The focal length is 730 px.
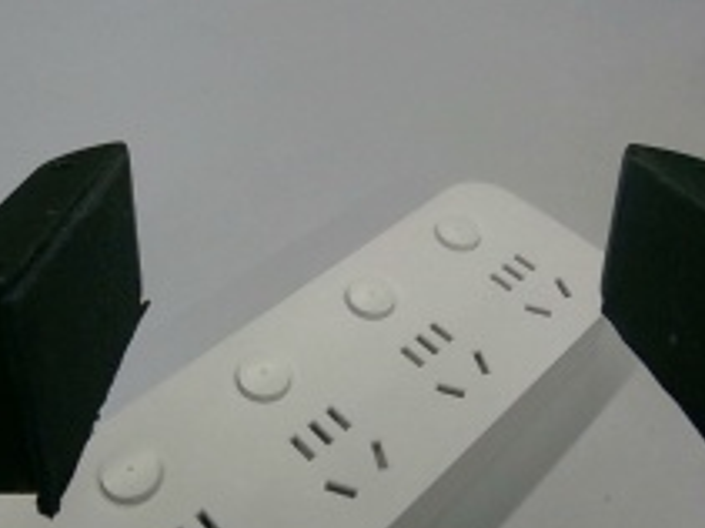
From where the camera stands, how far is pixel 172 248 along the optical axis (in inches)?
10.63

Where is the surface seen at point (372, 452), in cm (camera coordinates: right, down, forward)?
(0.5, 4.8, 18.8)

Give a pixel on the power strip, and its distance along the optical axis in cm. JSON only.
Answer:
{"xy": [349, 389], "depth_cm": 19.9}

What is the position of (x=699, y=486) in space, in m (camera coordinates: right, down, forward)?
(0.103, 0.066, 0.223)

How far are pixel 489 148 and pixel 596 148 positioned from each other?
0.05m

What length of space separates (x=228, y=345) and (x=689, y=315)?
0.14m

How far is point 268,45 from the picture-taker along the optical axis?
1.232 feet

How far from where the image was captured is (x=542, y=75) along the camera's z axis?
1.232 feet

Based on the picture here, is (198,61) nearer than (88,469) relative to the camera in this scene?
No

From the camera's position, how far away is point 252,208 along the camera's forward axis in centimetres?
28.9

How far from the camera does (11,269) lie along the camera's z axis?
0.239 feet

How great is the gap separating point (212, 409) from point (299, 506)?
1.35 inches

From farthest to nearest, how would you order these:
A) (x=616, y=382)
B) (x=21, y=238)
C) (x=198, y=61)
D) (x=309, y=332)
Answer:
(x=198, y=61), (x=616, y=382), (x=309, y=332), (x=21, y=238)

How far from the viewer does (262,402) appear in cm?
19.3

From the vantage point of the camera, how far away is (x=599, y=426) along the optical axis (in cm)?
23.4

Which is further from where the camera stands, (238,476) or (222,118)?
(222,118)

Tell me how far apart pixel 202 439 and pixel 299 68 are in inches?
9.01

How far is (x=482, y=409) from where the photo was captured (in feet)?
0.65
